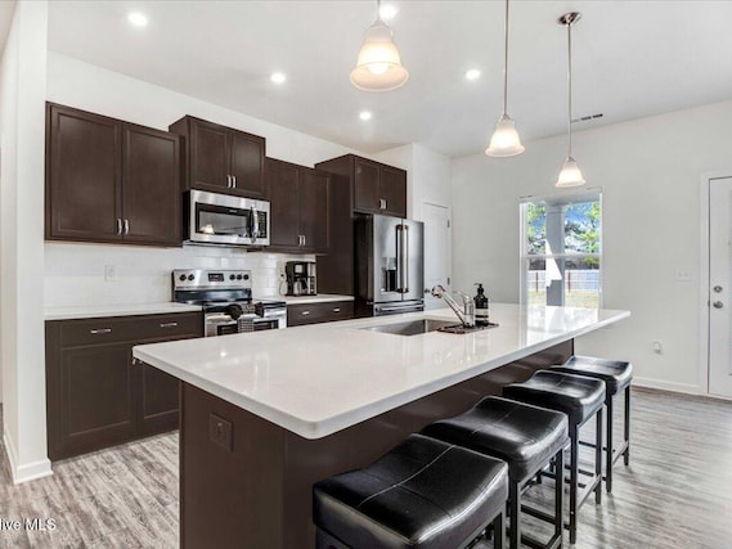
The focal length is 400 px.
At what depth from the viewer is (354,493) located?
103 cm

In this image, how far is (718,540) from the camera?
1887mm

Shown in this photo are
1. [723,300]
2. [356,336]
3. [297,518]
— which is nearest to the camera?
[297,518]

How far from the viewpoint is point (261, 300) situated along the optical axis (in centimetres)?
369

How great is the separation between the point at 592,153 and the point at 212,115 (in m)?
4.08

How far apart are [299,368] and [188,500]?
2.42ft

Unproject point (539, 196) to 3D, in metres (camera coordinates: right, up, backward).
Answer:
(2.08, 0.95, -4.96)

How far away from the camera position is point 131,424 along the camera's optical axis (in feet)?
8.91

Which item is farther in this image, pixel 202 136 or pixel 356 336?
pixel 202 136

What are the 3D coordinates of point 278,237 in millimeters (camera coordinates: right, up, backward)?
(-893, 378, -4060)

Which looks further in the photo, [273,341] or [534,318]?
[534,318]

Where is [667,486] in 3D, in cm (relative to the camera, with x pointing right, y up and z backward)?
(168, -119, -234)

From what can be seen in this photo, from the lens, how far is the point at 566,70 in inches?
128

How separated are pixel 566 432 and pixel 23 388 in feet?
9.26

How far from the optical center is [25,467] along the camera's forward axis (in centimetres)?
223

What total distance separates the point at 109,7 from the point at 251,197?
1663mm

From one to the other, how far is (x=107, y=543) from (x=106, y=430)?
1.04m

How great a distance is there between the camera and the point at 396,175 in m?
5.02

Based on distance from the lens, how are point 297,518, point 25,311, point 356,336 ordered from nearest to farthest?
point 297,518, point 356,336, point 25,311

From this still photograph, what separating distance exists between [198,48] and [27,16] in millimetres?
973

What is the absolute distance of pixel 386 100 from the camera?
379 centimetres

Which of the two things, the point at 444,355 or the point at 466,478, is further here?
the point at 444,355

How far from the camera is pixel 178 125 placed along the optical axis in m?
3.37
